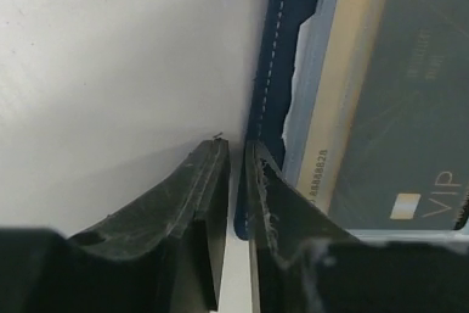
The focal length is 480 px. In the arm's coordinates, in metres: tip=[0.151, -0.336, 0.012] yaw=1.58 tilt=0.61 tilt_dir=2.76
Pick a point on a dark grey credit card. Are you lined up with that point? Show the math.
Dark grey credit card: at (452, 46)
Going straight down, the gripper lands at: (233, 145)
Error right in the image ≈ 0.065 m
Error up in the image ≈ 0.031 m
Image right, in the arm's axes = (cos(yaw), sin(yaw)) = (cos(1.58), sin(1.58)) = (-0.009, 1.000)
Image up, in the arm's axes = (-sin(yaw), cos(yaw)) = (-1.000, -0.009)
Move = error right × image right + error up × image up = 0.065 × (-0.009, 1.000) + 0.031 × (-1.000, -0.009) = (-0.032, 0.065) m
New position = tip + move = (0.151, -0.336) + (-0.032, 0.065) = (0.119, -0.271) m
Length of the move = √((-0.032)² + 0.065²) = 0.072 m
Lined up (within 0.02 m)? 0.072 ≥ 0.02, so no
